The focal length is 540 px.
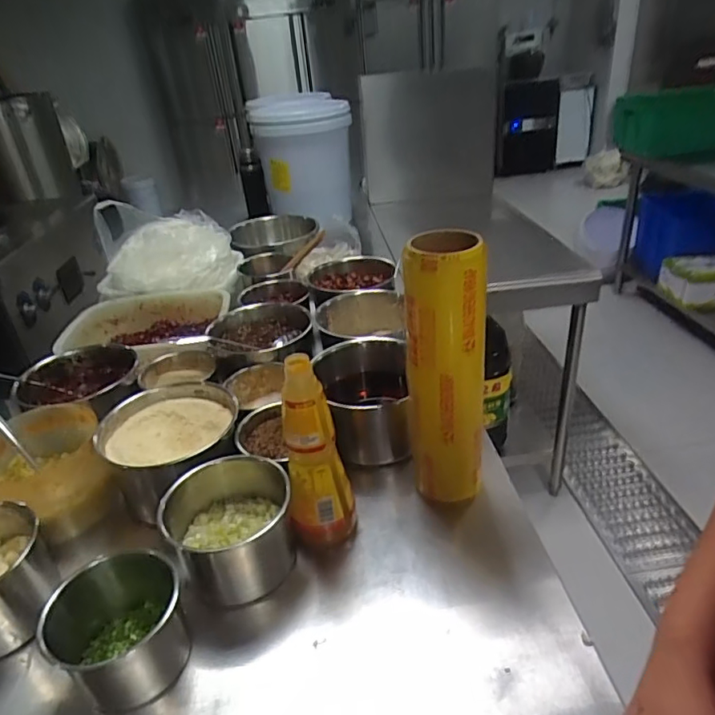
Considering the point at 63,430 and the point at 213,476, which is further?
the point at 63,430

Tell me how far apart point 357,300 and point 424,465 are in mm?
444

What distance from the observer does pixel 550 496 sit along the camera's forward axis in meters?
1.820

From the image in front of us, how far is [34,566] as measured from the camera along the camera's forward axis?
650mm

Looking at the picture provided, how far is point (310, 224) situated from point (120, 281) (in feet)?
2.062

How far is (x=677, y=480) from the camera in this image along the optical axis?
1.937m

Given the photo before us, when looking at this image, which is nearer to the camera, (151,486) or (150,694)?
(150,694)

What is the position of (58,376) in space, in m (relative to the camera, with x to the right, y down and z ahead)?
(-0.547, 0.035, 0.998)

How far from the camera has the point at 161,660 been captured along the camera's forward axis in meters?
0.578

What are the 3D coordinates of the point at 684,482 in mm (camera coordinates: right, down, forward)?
(1159, 441, 1927)

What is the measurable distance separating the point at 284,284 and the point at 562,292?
0.750 m

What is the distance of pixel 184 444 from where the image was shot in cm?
81.6

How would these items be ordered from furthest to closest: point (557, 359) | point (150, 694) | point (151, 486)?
point (557, 359) > point (151, 486) > point (150, 694)

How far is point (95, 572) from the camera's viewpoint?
0.605 metres

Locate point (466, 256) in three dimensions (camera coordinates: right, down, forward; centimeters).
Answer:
(11.8, -11.1, 59.4)

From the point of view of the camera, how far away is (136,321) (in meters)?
1.245

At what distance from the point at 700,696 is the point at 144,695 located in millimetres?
517

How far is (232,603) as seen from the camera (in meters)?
0.655

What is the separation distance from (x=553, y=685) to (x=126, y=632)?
0.470 meters

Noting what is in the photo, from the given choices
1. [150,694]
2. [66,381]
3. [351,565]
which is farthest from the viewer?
[66,381]

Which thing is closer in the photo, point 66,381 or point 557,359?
point 66,381

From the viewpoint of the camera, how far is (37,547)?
0.677 metres

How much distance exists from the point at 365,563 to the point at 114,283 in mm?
957
